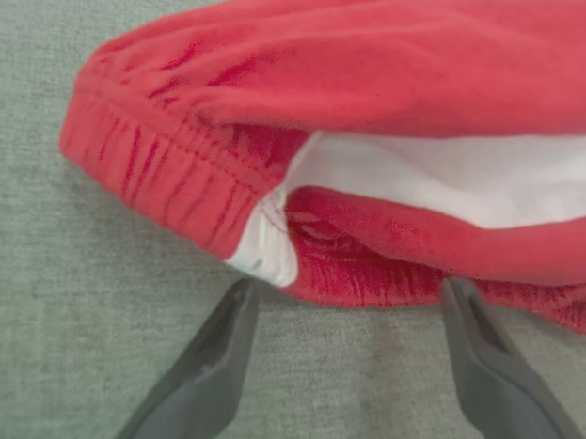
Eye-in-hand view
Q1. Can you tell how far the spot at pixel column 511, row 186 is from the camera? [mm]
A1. The depth is 110 mm.

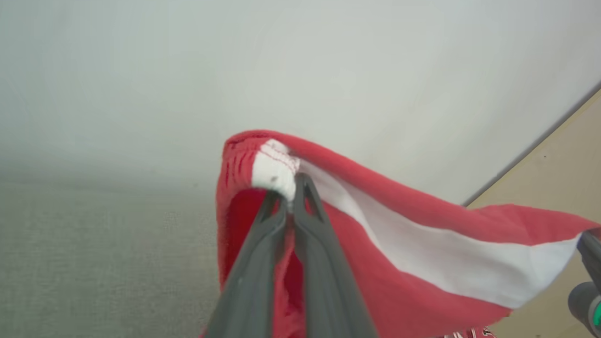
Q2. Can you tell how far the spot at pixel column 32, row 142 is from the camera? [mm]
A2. The depth is 340 mm.

